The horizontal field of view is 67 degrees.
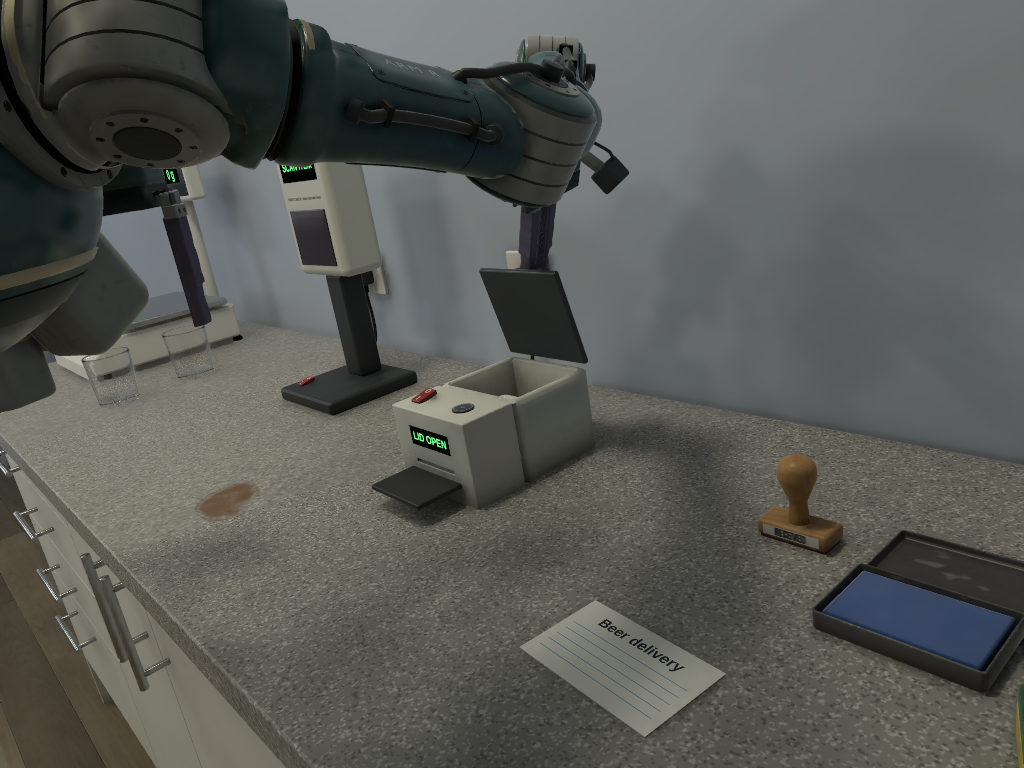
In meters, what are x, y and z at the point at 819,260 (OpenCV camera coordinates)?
(0.314, -0.126, 0.795)

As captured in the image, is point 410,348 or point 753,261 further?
point 410,348

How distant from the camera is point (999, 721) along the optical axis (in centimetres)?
44.4

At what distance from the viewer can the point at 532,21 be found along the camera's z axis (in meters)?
0.976

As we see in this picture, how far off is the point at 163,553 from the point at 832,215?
0.765 m

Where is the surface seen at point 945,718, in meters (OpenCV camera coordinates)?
(0.251, 0.194, 0.452)

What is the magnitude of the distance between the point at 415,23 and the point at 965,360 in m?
0.865

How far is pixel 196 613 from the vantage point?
693 millimetres

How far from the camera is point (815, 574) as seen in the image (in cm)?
60.2

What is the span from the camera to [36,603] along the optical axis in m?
2.666

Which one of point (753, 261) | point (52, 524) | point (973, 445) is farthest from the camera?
point (52, 524)

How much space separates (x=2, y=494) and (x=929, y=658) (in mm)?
4263

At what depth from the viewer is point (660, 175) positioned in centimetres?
90.7

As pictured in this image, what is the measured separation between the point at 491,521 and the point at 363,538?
0.425 feet

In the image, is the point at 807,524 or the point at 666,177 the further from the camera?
the point at 666,177

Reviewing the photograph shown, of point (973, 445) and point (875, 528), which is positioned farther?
point (973, 445)

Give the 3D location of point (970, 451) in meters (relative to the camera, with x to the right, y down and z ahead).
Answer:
(0.438, 0.064, 0.744)

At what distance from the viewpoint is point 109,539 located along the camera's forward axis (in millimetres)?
871

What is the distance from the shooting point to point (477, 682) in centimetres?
54.6

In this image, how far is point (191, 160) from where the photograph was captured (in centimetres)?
39.9

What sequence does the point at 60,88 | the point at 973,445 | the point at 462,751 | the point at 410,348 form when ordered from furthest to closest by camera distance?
the point at 410,348 → the point at 973,445 → the point at 462,751 → the point at 60,88

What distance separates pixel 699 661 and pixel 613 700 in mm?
67

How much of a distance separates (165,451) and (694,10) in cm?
90.3
